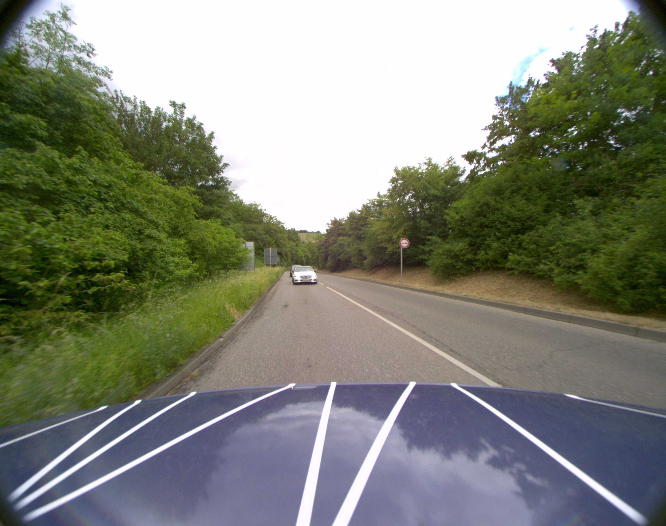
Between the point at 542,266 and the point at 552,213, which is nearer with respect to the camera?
the point at 542,266

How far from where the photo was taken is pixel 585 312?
6191mm

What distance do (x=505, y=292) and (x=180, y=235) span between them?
553 inches

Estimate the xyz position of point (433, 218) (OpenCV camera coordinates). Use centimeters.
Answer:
(640, -300, 1506)

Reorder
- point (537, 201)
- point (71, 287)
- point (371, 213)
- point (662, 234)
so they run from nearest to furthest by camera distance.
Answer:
point (71, 287) → point (662, 234) → point (537, 201) → point (371, 213)

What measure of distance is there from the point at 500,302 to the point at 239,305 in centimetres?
857

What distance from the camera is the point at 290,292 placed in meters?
13.9

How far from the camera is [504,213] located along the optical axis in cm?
928

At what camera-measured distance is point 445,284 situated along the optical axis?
12430mm

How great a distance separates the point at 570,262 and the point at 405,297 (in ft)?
18.0

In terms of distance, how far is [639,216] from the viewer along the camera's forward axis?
5730 millimetres

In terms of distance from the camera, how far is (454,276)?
1254 centimetres

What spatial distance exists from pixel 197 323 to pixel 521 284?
1085cm

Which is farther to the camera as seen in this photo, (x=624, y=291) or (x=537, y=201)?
(x=537, y=201)

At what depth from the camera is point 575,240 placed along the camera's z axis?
22.0ft

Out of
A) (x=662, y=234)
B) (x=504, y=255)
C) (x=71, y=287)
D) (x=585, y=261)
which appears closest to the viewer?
(x=71, y=287)

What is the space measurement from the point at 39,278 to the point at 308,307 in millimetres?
6720

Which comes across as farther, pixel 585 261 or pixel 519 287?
pixel 519 287

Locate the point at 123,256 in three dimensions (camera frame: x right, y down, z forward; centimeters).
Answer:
(-427, -19, 473)

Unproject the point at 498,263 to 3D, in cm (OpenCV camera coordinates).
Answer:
(690, -11, 984)

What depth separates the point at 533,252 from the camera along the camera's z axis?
824 centimetres

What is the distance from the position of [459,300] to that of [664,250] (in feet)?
15.5

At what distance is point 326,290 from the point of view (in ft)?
48.6
